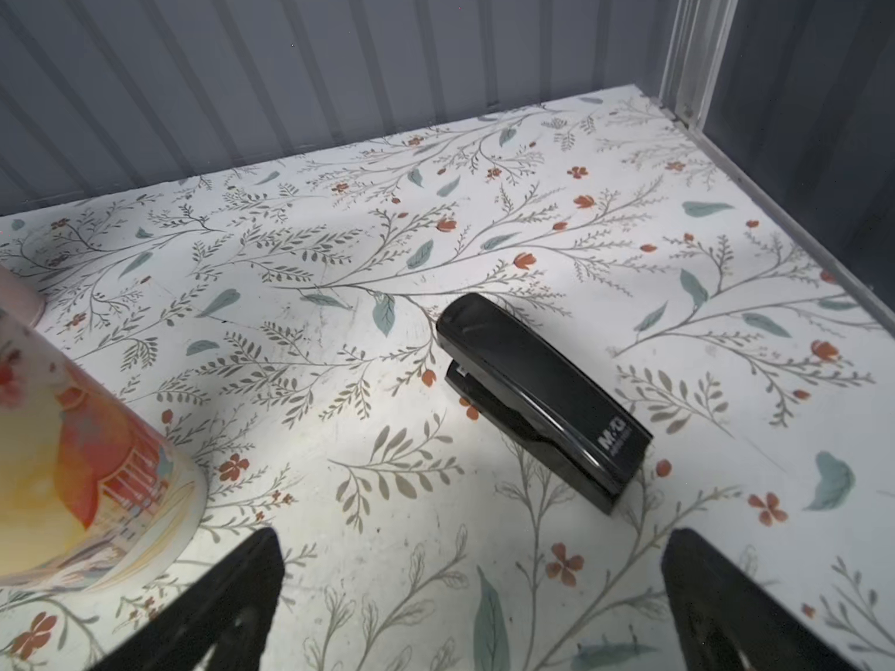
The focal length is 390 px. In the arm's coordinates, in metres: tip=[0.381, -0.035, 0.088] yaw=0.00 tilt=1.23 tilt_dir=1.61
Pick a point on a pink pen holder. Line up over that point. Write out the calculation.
Pink pen holder: pixel (25, 303)
Going straight down, the gripper lands at: (503, 617)
Gap right in the picture ≈ -0.357 m
Gap up in the picture ≈ 0.188 m
Picture right, in the arm's axes = (cos(yaw), sin(yaw)) = (cos(0.00), sin(0.00)) = (1.000, 0.000)
Picture up, in the arm's axes = (-sin(yaw), cos(yaw)) = (0.000, 1.000)
Move = gap right * picture right + gap up * picture up = -0.357 * (1.000, 0.000) + 0.188 * (0.000, 1.000) = (-0.357, 0.188) m
New position = tip + move = (0.381, -0.035) + (-0.357, 0.188) = (0.024, 0.153) m
Length of the move = sqrt((-0.357)^2 + 0.188^2) = 0.403 m
Already lined up (within 0.02 m)? 0.403 >= 0.02, so no
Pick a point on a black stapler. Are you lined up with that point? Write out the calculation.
Black stapler: pixel (510, 372)
Going straight down, the gripper lands at: (503, 617)
Gap right in the picture ≈ 0.008 m
Gap up in the picture ≈ 0.072 m
Picture right, in the arm's axes = (cos(yaw), sin(yaw)) = (cos(0.00), sin(0.00)) = (1.000, 0.000)
Picture up, in the arm's axes = (-sin(yaw), cos(yaw)) = (0.000, 1.000)
Move = gap right * picture right + gap up * picture up = 0.008 * (1.000, 0.000) + 0.072 * (0.000, 1.000) = (0.008, 0.072) m
New position = tip + move = (0.381, -0.035) + (0.008, 0.072) = (0.389, 0.037) m
Length of the move = sqrt(0.008^2 + 0.072^2) = 0.072 m
Lined up (within 0.02 m)? 0.072 >= 0.02, so no
